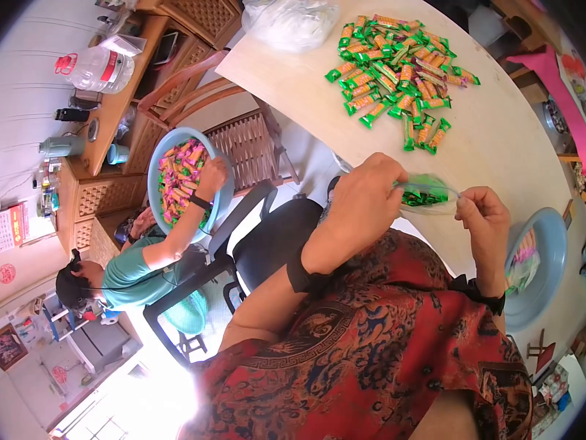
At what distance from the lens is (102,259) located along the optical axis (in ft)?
3.49

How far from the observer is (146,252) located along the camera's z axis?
0.62 m

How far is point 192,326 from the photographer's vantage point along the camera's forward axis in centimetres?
155.5

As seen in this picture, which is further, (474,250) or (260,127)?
(260,127)

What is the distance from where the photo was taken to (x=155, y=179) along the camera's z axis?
0.83m

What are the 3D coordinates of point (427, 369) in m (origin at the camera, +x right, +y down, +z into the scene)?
(0.116, 0.123, 0.132)

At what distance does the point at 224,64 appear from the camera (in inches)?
18.82

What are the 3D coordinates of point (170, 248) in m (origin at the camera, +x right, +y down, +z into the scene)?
(-0.384, 0.085, 0.630)

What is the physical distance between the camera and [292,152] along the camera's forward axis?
3.961ft

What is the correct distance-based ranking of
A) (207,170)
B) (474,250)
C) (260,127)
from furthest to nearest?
(260,127) > (207,170) > (474,250)

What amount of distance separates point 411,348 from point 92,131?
5.353 ft

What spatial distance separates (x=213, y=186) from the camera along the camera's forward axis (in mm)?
670

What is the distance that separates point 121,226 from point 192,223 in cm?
75.8

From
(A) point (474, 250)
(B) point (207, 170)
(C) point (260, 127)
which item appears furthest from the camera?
(C) point (260, 127)

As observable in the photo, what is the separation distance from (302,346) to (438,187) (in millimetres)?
273

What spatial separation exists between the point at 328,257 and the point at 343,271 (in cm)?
9.2

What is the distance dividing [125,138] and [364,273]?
5.262 ft

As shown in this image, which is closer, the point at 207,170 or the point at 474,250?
the point at 474,250

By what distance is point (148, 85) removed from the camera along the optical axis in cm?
97.3

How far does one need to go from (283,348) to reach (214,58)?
2.400 feet

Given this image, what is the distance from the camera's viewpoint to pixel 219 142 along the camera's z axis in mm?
892

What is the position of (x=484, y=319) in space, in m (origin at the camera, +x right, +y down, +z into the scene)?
(0.246, 0.121, 0.185)
